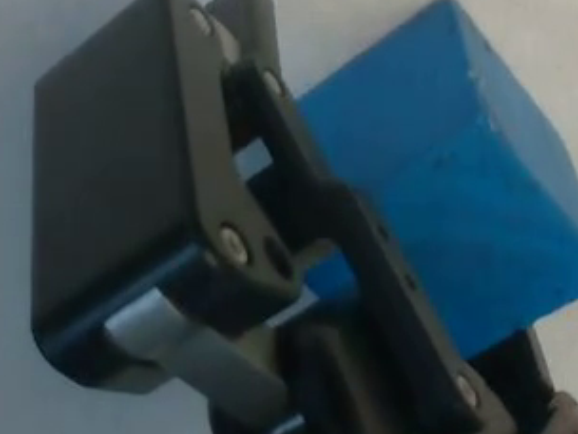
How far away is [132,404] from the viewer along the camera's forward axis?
12.88 inches

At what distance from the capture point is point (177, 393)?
1.066ft

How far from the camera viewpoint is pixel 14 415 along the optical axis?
1.081 feet

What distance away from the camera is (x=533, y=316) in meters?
0.235

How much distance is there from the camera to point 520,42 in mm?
260

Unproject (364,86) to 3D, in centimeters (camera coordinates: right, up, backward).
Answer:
(1.5, 2.7, -24.5)

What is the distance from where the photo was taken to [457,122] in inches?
8.34

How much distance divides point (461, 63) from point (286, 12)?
47 millimetres

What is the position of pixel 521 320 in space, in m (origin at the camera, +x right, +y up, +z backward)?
(0.047, -0.021, -0.235)

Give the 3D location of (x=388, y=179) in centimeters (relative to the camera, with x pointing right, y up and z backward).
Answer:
(1.8, 0.7, -21.5)

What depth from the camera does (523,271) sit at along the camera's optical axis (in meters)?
0.227

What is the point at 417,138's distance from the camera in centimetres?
21.7

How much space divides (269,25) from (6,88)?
2.85 inches

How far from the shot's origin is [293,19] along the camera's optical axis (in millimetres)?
256
